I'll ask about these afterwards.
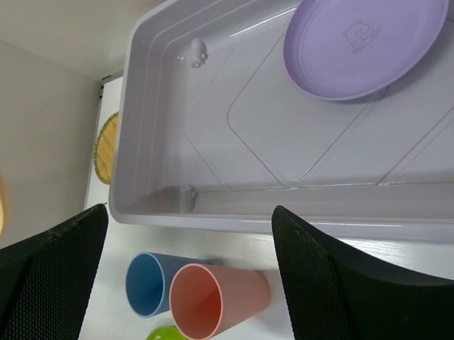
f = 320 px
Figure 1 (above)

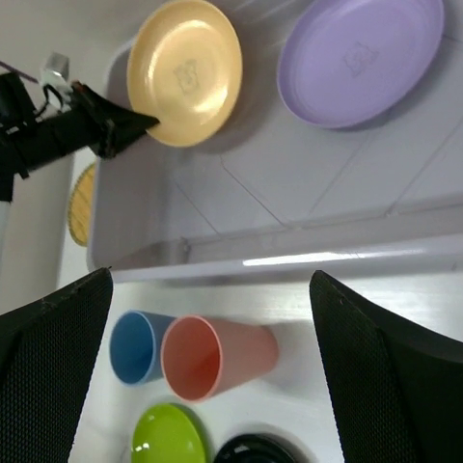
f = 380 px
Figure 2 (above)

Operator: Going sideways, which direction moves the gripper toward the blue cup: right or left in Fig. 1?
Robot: left
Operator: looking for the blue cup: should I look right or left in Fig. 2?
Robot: left
